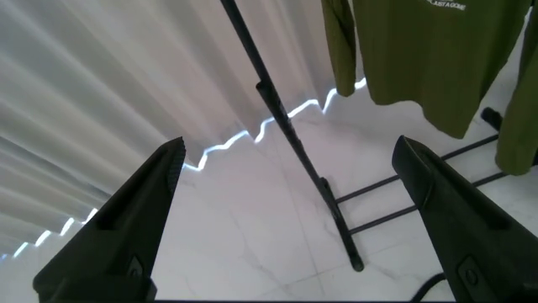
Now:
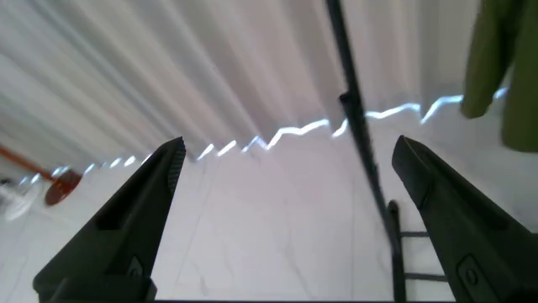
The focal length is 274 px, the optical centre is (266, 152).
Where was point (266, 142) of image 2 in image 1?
[195, 166]
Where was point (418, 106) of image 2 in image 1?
[316, 101]
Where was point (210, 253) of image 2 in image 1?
[171, 291]
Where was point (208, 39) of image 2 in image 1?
[114, 77]
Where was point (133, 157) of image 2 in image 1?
[46, 232]
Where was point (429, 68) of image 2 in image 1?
[315, 67]
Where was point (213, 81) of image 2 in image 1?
[127, 118]
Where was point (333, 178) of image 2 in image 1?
[267, 178]
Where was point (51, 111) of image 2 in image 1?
out of view
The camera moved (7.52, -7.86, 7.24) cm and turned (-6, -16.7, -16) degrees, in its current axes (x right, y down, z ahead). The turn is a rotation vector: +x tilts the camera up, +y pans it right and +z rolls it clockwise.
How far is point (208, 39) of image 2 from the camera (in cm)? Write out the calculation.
In image 1: (114, 77)
Lens distortion: small
With the camera's turn undone = (114, 77) rotated by (6, 16.7, 16) degrees = (229, 28)
Parallax in x = 229 - 208 = 21 px
Pixels from centre = 229 - 266 = -37 px
Depth = (focal length * move right - pixels from centre * move ahead) / parallax = (274 * 7.52 - (-37) * 7.24) / 21 = (2060.48 - (-267.88)) / 21 = 2328.36 / 21 = 110.9 cm
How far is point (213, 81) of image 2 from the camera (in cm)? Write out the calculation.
In image 1: (127, 118)
Lens distortion: small
With the camera's turn undone = (127, 118) rotated by (6, 16.7, 16) degrees = (231, 69)
Parallax in x = 231 - 213 = 18 px
Pixels from centre = 231 - 266 = -35 px
Depth = (focal length * move right - pixels from centre * move ahead) / parallax = (274 * 7.52 - (-35) * 7.24) / 18 = (2060.48 - (-253.4)) / 18 = 2313.88 / 18 = 128.5 cm
